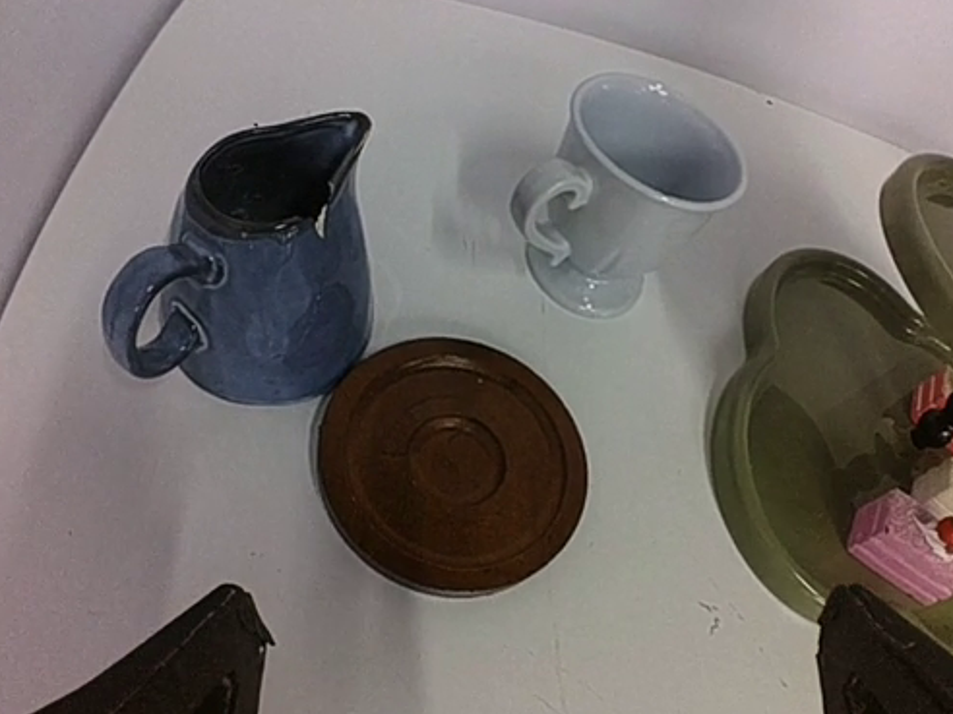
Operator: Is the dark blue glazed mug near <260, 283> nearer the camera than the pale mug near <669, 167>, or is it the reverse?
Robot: the dark blue glazed mug
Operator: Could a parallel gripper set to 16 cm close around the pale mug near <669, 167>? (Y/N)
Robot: Y
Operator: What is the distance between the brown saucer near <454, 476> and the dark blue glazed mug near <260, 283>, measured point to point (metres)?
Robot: 0.106 m
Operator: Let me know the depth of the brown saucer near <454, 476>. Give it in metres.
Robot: 0.252 m
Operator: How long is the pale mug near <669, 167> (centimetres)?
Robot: 11.5 cm
